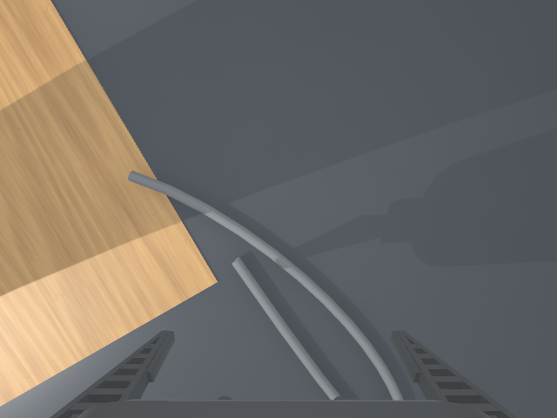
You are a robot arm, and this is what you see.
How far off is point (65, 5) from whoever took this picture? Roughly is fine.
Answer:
Point (65, 5) lies at roughly 181 millimeters from the camera.
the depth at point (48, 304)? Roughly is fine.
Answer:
The depth at point (48, 304) is 187 millimeters.
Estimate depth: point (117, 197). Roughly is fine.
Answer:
The z-distance from the camera to point (117, 197) is 186 millimeters.
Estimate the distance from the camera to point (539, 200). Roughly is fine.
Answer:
The z-distance from the camera to point (539, 200) is 202 millimeters.
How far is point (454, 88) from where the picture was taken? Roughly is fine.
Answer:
Point (454, 88) has a depth from the camera of 195 millimeters.
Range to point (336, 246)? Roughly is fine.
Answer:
The distance from the camera to point (336, 246) is 196 millimeters.
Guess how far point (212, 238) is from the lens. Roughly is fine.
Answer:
The distance from the camera to point (212, 238) comes out to 192 millimeters.
